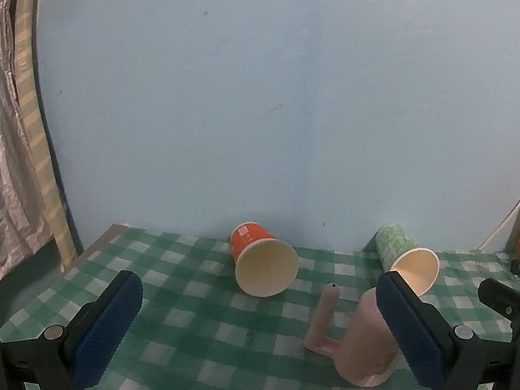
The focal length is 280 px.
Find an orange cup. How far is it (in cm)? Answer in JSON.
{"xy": [265, 264], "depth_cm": 37.1}
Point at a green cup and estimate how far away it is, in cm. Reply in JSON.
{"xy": [402, 254], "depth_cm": 35.2}
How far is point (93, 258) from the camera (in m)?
0.405
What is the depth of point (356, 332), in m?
0.229
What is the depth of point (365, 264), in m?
0.452
